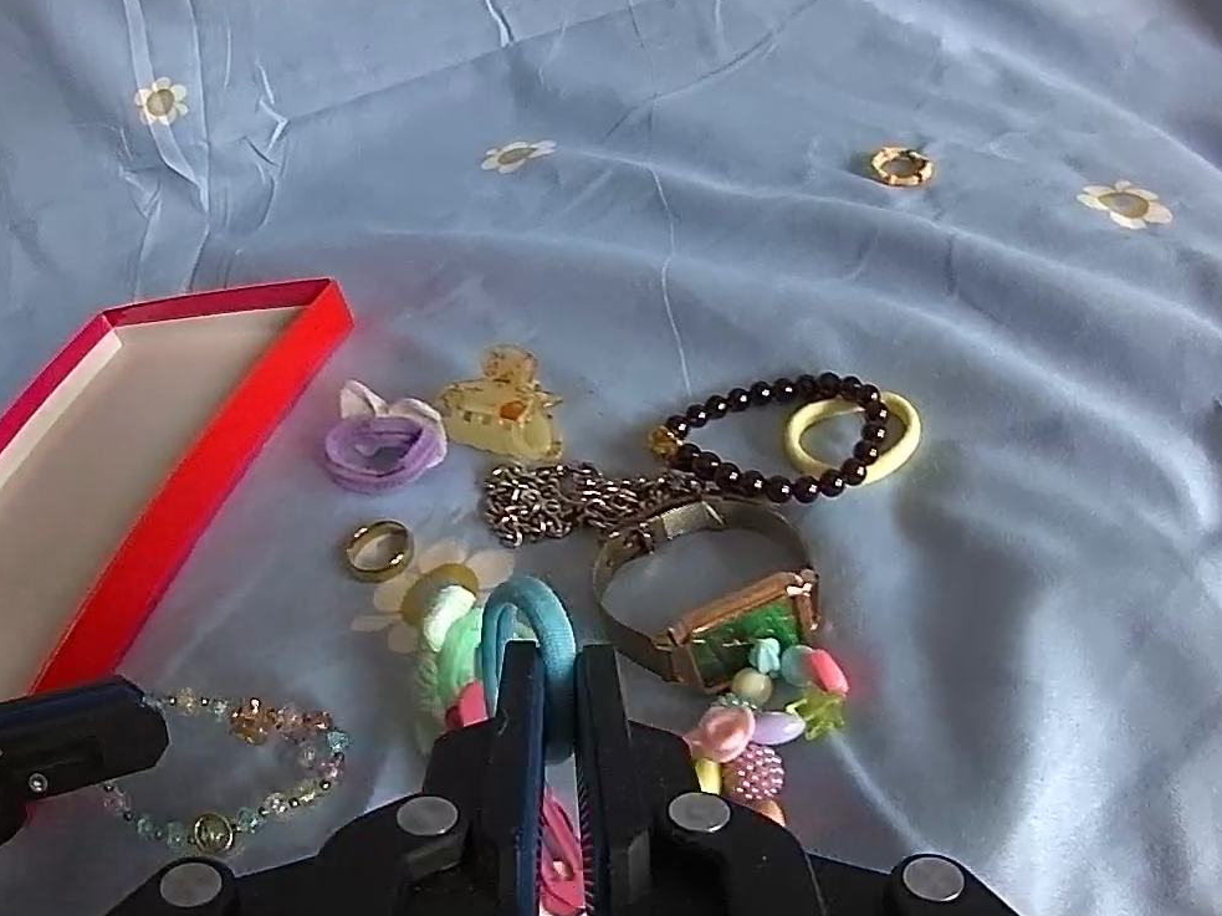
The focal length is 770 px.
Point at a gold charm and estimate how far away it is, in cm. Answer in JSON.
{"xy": [502, 413], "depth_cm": 25.0}
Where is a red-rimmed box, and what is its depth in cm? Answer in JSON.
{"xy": [32, 569], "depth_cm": 30.7}
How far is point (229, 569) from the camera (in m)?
0.266
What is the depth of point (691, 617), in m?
0.171
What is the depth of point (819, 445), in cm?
21.9
